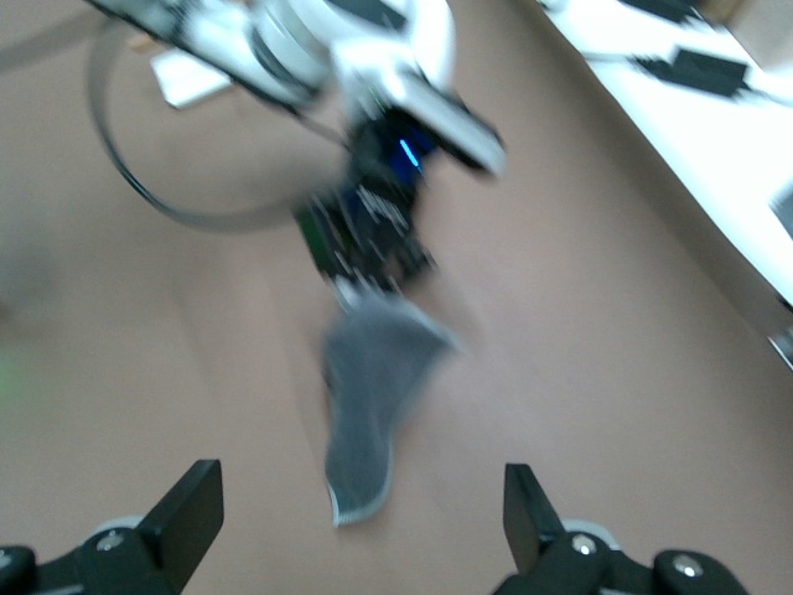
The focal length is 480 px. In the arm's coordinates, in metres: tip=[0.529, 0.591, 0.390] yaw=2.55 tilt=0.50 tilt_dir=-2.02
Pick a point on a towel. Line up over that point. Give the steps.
Towel: pixel (369, 399)
Where the gripper would land: (417, 485)
Error right in the picture ≈ -0.047 m
Error up in the picture ≈ 0.088 m
Picture right, in the arm's axes = (cos(yaw), sin(yaw)) = (cos(2.55), sin(2.55)) = (-0.830, 0.558)
Picture up, in the arm's axes = (-sin(yaw), cos(yaw)) = (-0.558, -0.830)
Move = error right × picture right + error up × picture up = -0.047 × (-0.830, 0.558) + 0.088 × (-0.558, -0.830) = (-0.010, -0.099) m
Goal = tip + move = (0.529, 0.591) + (-0.010, -0.099) = (0.519, 0.492) m
Length of the move = √((-0.010)² + (-0.099)²) = 0.100 m
Lined up before moving (within 0.02 m)? 0.100 ≥ 0.02, so no
